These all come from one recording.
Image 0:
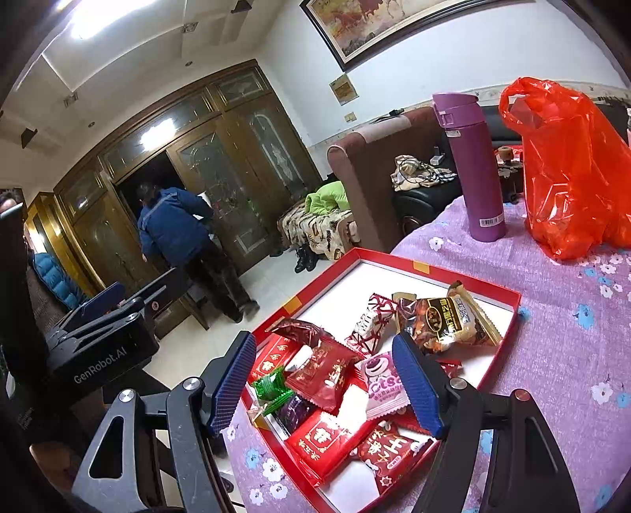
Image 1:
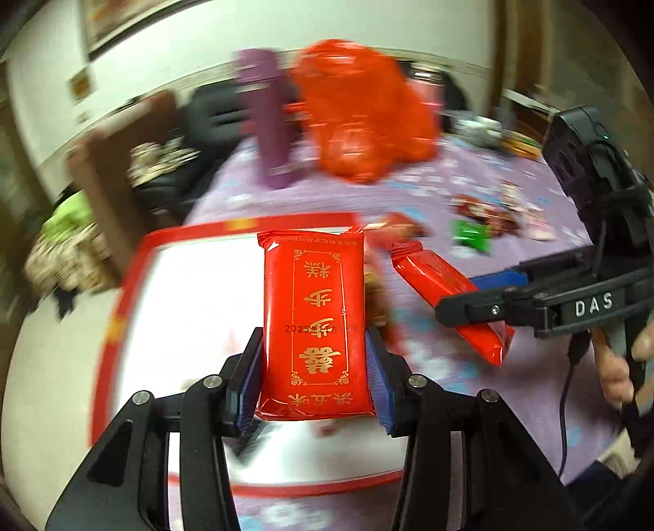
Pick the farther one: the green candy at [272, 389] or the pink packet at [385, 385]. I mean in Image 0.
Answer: the green candy
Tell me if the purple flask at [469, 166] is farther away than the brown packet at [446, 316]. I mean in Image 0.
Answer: yes
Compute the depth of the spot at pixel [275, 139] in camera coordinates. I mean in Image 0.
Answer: approx. 2.871 meters
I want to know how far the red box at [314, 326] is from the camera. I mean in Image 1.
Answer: approx. 0.119 meters
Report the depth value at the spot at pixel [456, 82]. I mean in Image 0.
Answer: approx. 1.113 meters
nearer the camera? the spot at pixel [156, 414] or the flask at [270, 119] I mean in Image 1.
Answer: the spot at pixel [156, 414]
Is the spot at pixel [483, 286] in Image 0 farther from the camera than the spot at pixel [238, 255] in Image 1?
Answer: no
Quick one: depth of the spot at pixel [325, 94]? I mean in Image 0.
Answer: approx. 2.186 meters
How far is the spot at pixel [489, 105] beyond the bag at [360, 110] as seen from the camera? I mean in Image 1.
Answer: approx. 0.848 meters
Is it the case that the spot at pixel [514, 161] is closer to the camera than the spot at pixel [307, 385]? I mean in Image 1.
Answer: no
